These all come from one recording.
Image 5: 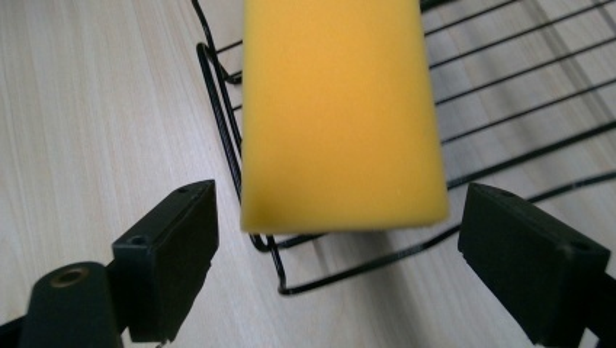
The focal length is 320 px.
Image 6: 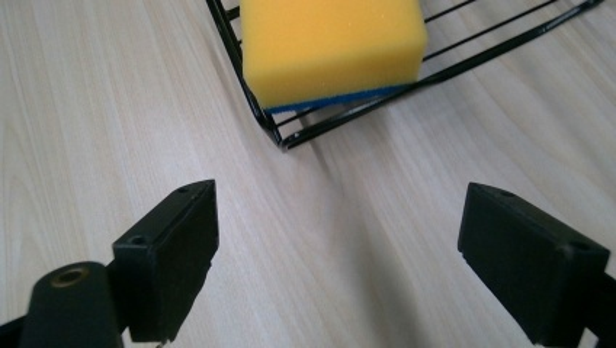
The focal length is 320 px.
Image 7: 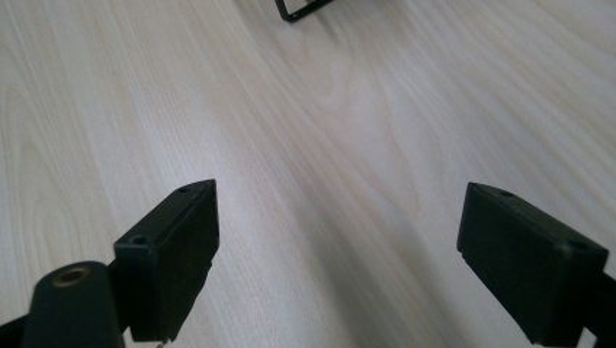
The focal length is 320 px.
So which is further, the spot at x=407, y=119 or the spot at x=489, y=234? the spot at x=407, y=119
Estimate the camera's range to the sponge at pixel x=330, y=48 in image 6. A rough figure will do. 119 mm
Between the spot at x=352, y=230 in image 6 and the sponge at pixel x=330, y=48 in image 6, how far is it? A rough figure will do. 93 mm
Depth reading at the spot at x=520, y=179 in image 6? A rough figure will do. 161 mm
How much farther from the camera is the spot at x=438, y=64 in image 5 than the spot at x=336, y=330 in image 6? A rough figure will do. 27 mm
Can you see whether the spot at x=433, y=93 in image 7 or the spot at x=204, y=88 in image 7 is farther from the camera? the spot at x=204, y=88 in image 7
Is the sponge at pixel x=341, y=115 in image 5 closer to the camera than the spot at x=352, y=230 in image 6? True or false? true
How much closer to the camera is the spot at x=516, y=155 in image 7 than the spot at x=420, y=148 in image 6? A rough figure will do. 34 mm
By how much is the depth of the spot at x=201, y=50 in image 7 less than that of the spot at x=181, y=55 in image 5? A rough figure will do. 29 mm
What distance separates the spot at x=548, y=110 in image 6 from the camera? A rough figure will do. 167 mm
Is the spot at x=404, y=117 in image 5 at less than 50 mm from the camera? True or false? false
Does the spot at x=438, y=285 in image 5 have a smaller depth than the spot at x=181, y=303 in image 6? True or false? false
